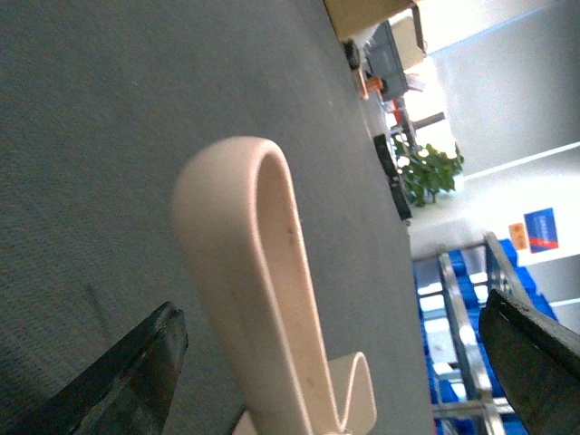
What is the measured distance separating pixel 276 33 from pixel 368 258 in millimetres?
365

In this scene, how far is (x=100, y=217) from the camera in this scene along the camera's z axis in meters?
0.15

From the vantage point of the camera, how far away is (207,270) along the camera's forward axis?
0.241 feet

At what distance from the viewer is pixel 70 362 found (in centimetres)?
11.8

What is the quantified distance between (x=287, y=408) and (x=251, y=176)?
59mm

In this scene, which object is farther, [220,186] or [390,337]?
[390,337]

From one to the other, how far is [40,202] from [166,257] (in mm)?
61

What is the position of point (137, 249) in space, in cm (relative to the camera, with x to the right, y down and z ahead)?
(-7.2, 1.2, 15.9)

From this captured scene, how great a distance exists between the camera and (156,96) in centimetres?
20.0

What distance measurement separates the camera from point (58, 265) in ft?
0.41

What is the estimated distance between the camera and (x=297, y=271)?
105 mm

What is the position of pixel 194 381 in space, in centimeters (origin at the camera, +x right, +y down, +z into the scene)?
(-4.9, 7.5, 16.8)

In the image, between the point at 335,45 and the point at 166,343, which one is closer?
the point at 166,343

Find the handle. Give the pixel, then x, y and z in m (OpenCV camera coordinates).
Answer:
(264, 273), at (-0.007, 0.010, 0.069)

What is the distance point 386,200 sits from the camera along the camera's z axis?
115.0 centimetres

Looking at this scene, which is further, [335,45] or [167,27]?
[335,45]

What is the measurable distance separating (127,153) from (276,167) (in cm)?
11.5

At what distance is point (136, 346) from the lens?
0.264 ft
